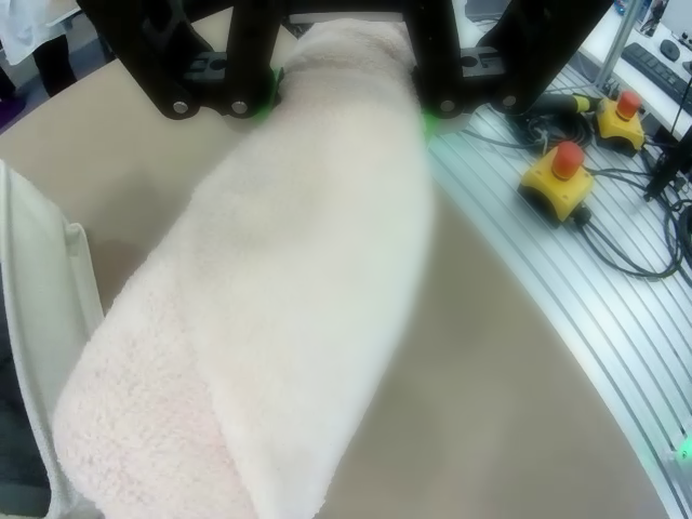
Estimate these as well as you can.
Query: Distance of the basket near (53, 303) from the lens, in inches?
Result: That's 8.6 inches.
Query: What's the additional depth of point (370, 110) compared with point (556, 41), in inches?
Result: Just about 1.1 inches.
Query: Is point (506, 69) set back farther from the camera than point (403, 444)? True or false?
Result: False.
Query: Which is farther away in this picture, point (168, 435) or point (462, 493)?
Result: The more distant is point (462, 493).
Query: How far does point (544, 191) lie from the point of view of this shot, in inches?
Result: About 18.2 inches from the camera.
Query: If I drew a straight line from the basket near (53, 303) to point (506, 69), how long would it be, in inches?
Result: 11.5 inches or so.
